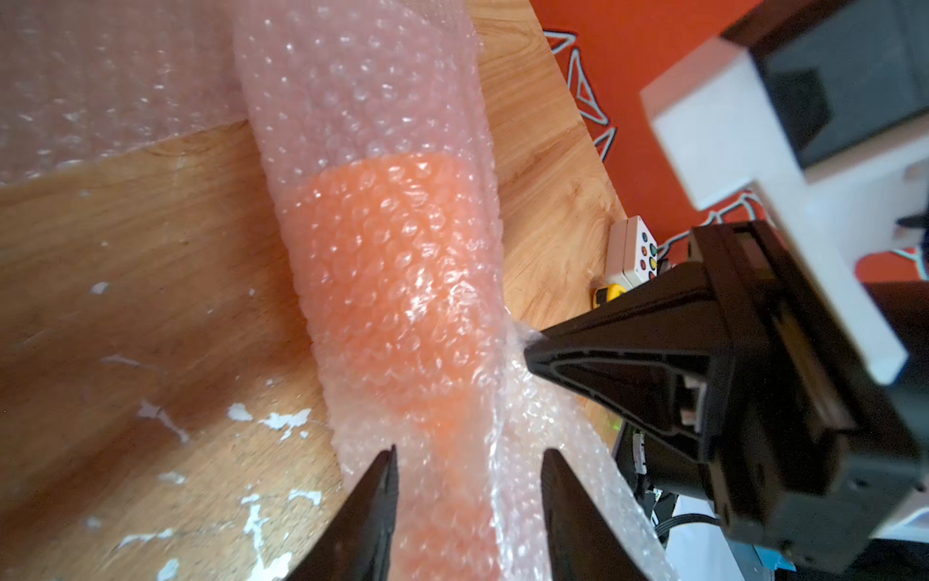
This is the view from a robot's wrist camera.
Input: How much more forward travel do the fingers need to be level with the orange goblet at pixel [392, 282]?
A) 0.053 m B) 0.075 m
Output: A) 0.053 m
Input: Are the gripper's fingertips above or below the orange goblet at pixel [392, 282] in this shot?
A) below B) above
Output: A) below
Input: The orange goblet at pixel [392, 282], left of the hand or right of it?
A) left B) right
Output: A) left
